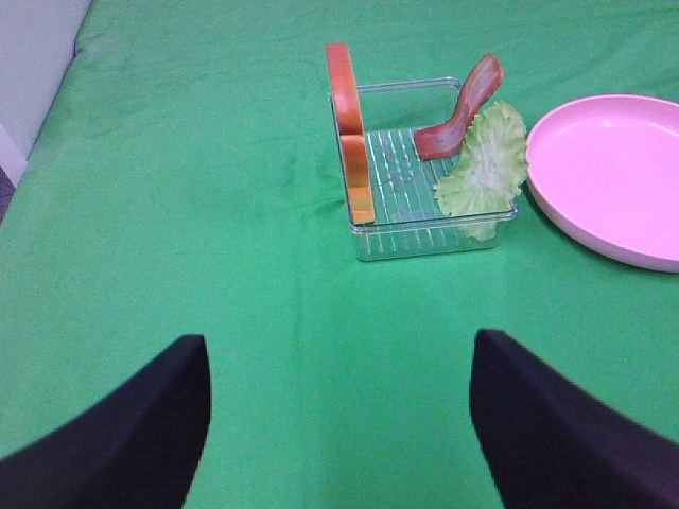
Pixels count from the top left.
For the fingertips to be even with the lettuce, the arm must advance 13.1 inches.
The lettuce lies to the gripper's right.
